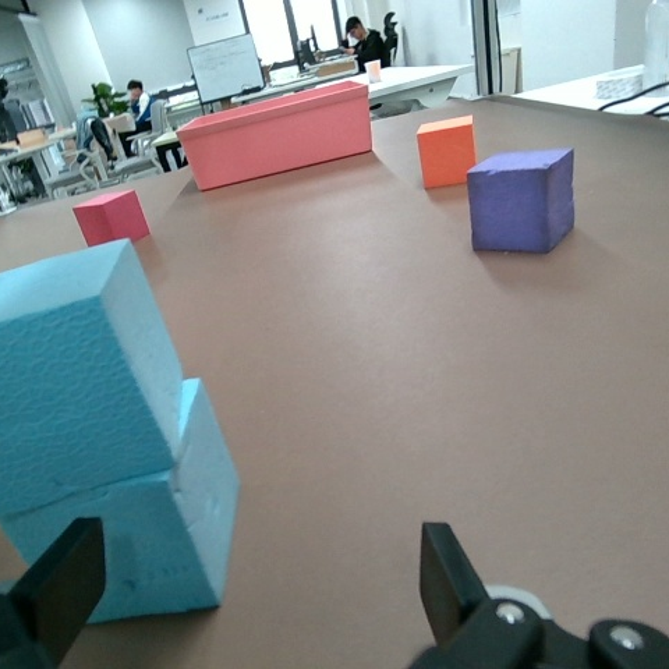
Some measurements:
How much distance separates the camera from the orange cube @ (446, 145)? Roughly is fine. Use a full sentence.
Along the camera's viewing axis, the orange cube @ (446, 145) is 0.60 m out.
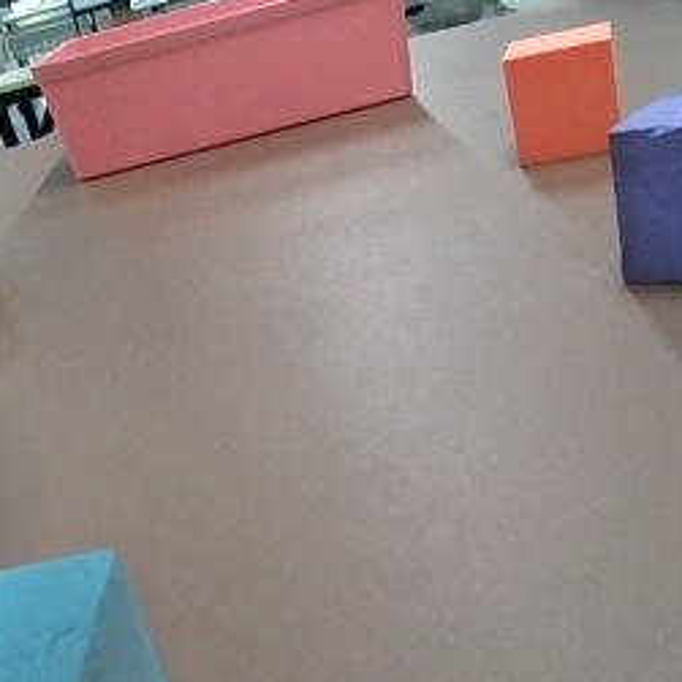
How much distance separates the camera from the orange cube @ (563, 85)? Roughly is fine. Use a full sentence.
Along the camera's viewing axis, the orange cube @ (563, 85) is 0.60 m out.
